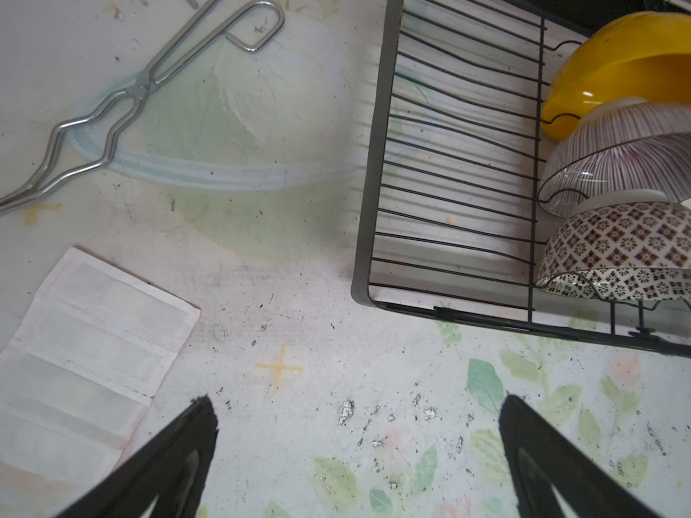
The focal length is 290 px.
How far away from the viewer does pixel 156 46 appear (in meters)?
0.216

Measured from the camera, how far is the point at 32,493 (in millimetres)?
185

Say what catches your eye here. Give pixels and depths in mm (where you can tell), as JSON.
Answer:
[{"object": "folded white sheet", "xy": [80, 350], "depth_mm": 194}, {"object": "dish rack", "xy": [370, 179]}, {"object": "pink-striped bowl", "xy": [636, 152]}, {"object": "black-and-white patterned bowl", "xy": [636, 251], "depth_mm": 167}]

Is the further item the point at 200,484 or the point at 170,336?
the point at 170,336

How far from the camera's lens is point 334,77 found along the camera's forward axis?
24.1 cm

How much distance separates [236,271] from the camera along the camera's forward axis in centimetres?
21.6

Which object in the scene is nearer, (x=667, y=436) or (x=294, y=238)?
(x=294, y=238)

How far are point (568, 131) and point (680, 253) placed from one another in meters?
0.140

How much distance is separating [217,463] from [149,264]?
0.439 feet

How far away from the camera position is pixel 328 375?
0.223 meters

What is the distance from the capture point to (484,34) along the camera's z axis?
0.887ft

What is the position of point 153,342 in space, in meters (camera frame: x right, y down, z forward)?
(-0.127, 0.051, 0.202)

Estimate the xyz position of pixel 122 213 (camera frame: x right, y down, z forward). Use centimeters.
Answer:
(-15.0, -2.9, 20.5)

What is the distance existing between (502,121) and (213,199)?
265mm

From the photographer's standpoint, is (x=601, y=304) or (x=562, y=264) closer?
(x=562, y=264)

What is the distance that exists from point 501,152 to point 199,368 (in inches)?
11.95

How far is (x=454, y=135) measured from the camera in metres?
0.258

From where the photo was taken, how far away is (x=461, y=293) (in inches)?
9.80
